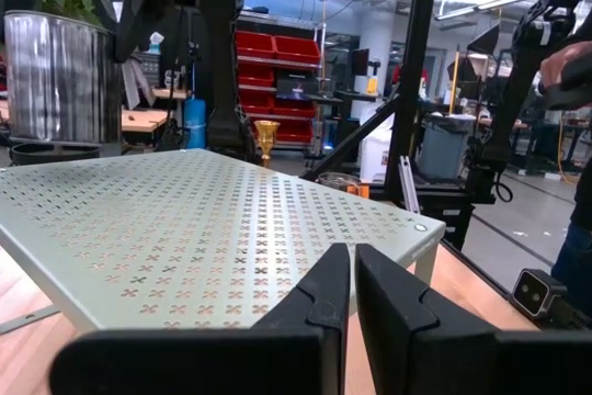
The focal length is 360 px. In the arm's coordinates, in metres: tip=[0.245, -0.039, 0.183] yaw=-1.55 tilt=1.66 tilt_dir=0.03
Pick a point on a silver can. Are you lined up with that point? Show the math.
Silver can: pixel (63, 77)
Going straight down, the gripper lands at: (337, 377)
Offset right in the image ≈ -0.202 m
Offset up in the image ≈ 0.163 m
Image right, in the arm's axes = (cos(yaw), sin(yaw)) = (cos(-1.55), sin(-1.55)) = (0.021, -1.000)
Image up, in the arm's axes = (-sin(yaw), cos(yaw)) = (1.000, 0.021)
Move = offset right × image right + offset up × image up = -0.202 × (0.021, -1.000) + 0.163 × (1.000, 0.021) = (0.159, 0.205) m
Goal = tip + move = (0.245, -0.039) + (0.159, 0.205) = (0.404, 0.166) m
Length of the move = √(0.159² + 0.205²) = 0.259 m
Lined up (within 0.02 m)? 0.259 ≥ 0.02, so no
